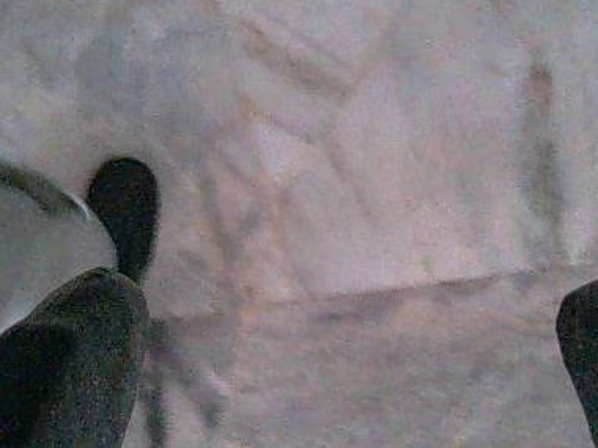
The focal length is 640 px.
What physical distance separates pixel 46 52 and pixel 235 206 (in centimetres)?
22.1

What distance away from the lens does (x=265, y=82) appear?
605 mm

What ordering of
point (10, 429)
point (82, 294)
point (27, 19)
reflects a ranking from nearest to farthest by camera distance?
point (10, 429) → point (82, 294) → point (27, 19)

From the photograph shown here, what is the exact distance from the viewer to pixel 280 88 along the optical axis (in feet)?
1.99

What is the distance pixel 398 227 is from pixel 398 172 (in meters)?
0.05

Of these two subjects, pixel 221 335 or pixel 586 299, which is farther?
pixel 221 335

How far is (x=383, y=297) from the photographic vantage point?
2.072ft

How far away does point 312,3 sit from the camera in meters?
0.60

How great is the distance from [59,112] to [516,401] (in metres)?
0.54

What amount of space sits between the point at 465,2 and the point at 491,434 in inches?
17.29

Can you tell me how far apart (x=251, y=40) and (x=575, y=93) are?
1.080 ft

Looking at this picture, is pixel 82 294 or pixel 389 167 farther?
pixel 389 167

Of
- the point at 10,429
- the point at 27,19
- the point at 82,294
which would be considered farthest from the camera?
the point at 27,19

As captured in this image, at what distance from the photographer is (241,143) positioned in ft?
1.99

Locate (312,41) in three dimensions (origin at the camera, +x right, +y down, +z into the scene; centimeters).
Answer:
(1.3, -17.2, 60.7)

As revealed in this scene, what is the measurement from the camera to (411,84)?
0.62 meters

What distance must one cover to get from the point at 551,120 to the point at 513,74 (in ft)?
0.20

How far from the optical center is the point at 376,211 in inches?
24.69

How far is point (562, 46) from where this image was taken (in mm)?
636

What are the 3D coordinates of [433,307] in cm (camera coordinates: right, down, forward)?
(13.7, 8.5, 63.9)

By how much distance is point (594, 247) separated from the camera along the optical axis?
25.89 inches

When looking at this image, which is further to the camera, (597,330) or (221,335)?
(221,335)

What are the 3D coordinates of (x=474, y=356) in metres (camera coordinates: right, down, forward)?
(0.181, 0.137, 0.646)
